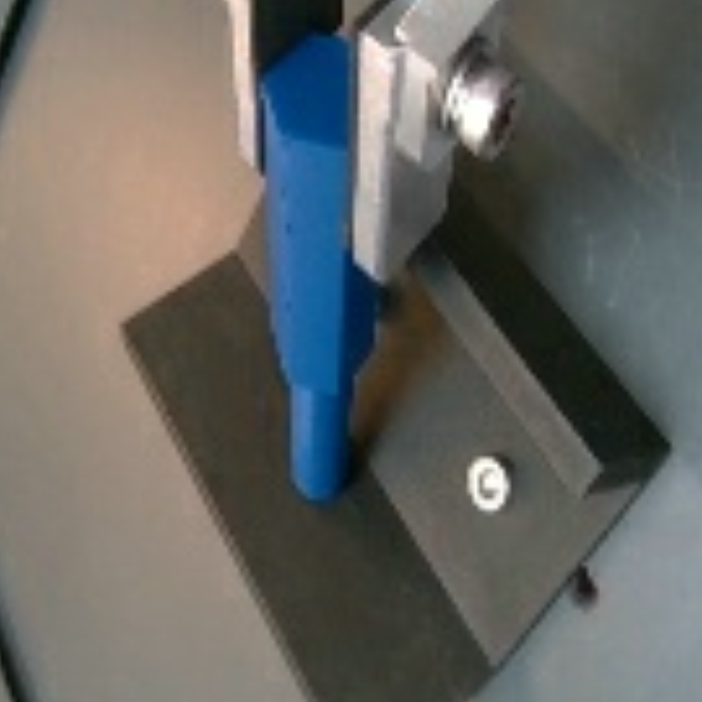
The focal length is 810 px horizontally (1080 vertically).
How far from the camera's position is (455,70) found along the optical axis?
10.7 centimetres

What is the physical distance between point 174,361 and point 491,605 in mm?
100

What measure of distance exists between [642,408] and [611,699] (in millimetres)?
51

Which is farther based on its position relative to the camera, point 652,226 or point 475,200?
point 475,200

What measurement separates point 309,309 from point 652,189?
0.084 metres

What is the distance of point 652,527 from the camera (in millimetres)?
186

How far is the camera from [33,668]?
0.318 meters

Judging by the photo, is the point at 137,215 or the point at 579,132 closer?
the point at 579,132

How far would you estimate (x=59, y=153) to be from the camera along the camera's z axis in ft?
1.033

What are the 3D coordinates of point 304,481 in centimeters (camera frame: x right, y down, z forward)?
(-1.2, 2.5, 20.9)

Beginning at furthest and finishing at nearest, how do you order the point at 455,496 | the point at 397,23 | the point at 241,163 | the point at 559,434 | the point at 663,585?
the point at 241,163, the point at 455,496, the point at 663,585, the point at 559,434, the point at 397,23

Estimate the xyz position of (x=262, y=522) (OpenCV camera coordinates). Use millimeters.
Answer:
(-23, 33, 210)

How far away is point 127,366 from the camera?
0.949ft

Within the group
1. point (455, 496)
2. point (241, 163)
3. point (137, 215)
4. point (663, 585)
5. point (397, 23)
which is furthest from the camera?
point (137, 215)

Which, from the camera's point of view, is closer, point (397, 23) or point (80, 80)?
point (397, 23)

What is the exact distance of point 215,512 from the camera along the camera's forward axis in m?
0.211

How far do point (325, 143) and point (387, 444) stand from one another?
96mm

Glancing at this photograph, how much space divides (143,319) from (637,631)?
0.145 m

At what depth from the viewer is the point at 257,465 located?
217 mm

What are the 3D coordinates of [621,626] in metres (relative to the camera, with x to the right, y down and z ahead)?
(0.061, 0.047, 0.189)

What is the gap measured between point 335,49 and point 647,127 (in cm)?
8.2

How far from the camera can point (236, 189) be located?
0.260 metres

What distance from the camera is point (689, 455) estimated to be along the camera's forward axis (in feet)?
0.597
